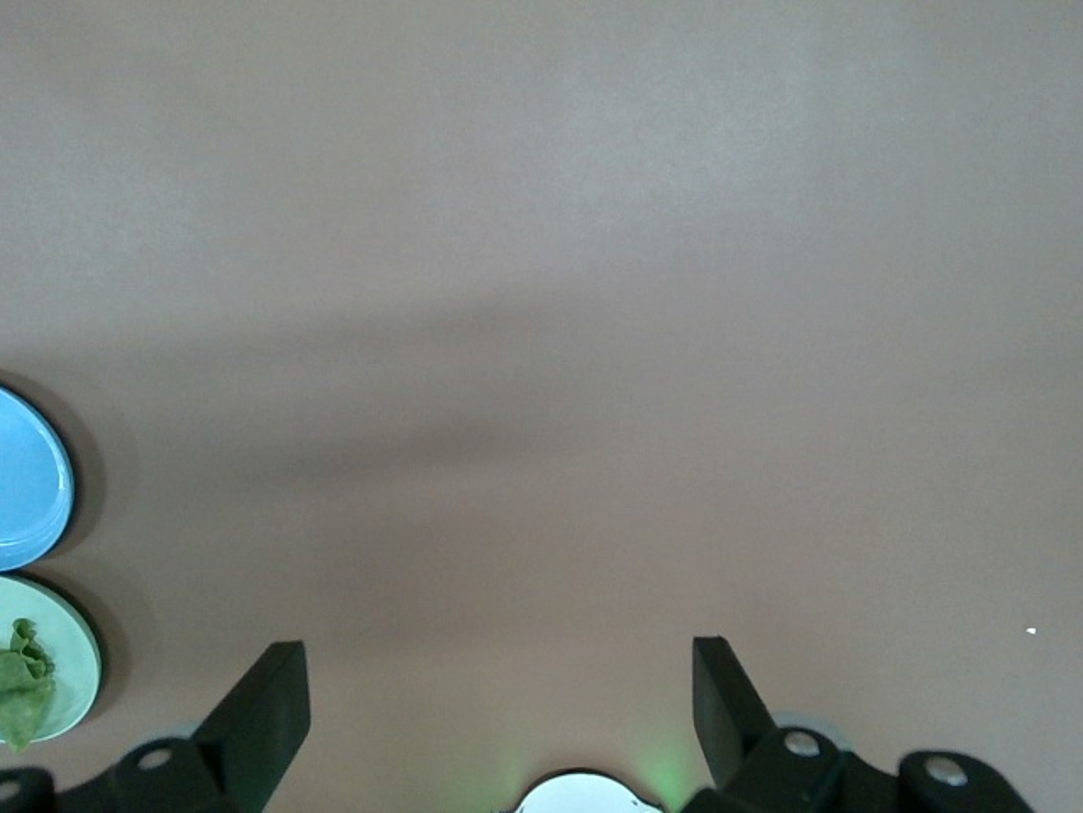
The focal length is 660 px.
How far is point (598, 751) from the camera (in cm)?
70.4
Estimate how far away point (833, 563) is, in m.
0.64
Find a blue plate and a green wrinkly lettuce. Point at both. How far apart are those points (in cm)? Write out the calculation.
Blue plate: pixel (36, 466), depth ~ 61.5 cm
Green wrinkly lettuce: pixel (27, 686), depth ~ 66.5 cm
Offset across the image ~ 23.4 cm
Depth offset = 66.5 - 61.5 = 5.0 cm
Total distance = sqrt(offset across the image**2 + depth offset**2) = sqrt(23.4**2 + 5.0**2) = 23.9 cm
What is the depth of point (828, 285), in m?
0.57
